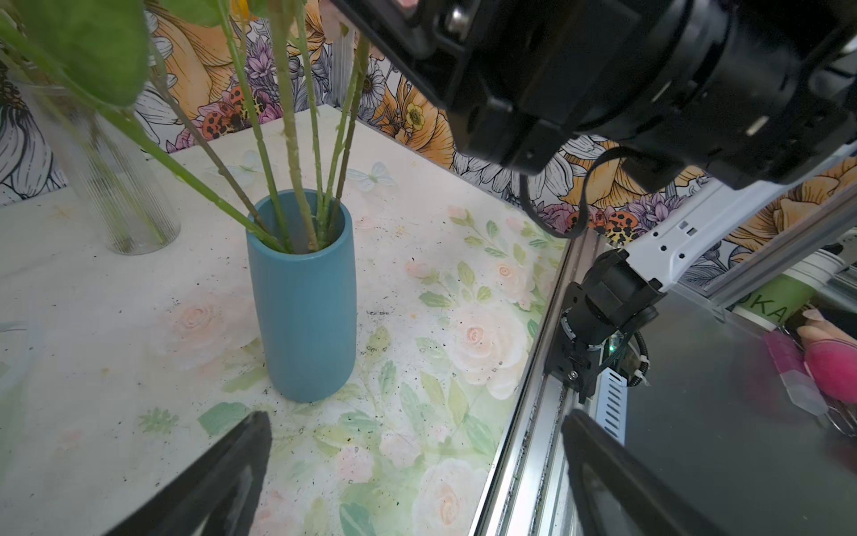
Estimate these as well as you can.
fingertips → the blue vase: 14 cm
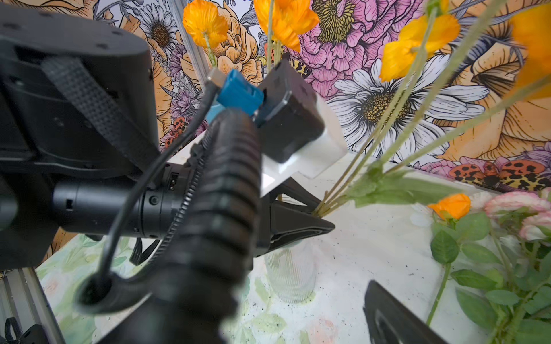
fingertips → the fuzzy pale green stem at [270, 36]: 20 cm
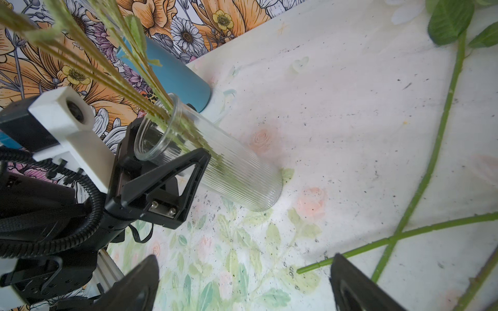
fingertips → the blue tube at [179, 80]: 44 cm
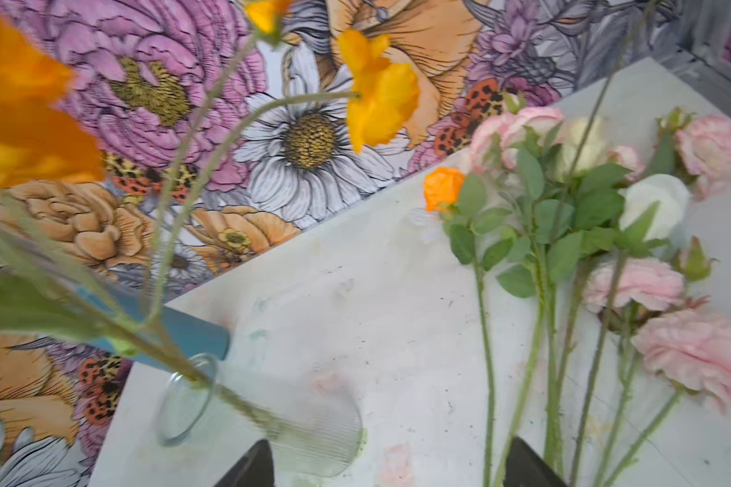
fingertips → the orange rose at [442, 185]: 40 cm
